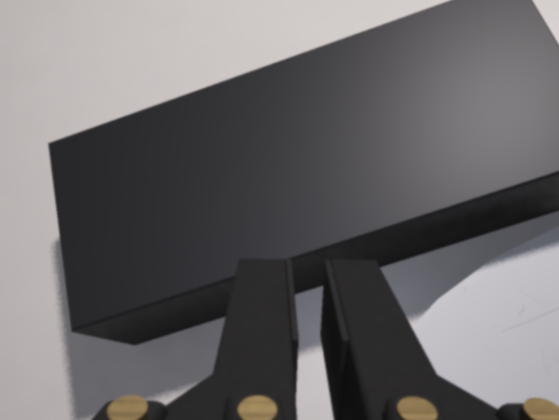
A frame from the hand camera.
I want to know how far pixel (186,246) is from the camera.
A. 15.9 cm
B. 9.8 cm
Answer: A. 15.9 cm
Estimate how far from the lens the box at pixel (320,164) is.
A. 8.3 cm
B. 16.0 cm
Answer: B. 16.0 cm
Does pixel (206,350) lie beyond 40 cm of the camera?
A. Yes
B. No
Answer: B. No
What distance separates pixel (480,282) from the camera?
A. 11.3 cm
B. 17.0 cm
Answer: B. 17.0 cm
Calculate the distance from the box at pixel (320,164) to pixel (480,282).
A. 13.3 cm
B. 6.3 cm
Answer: B. 6.3 cm
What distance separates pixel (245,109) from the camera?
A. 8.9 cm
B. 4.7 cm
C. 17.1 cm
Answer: C. 17.1 cm
